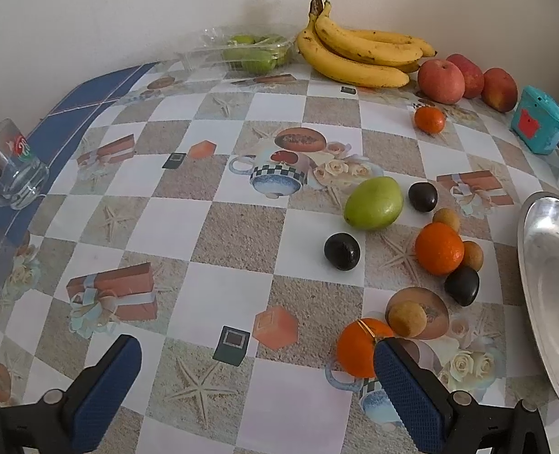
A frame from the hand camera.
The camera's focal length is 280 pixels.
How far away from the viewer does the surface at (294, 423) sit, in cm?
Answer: 14.3
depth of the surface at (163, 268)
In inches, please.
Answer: 8.2
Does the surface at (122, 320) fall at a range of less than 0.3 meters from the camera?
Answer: yep
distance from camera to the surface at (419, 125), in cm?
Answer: 28.7
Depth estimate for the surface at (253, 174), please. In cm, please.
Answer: 26.2
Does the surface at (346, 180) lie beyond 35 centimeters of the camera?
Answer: nope
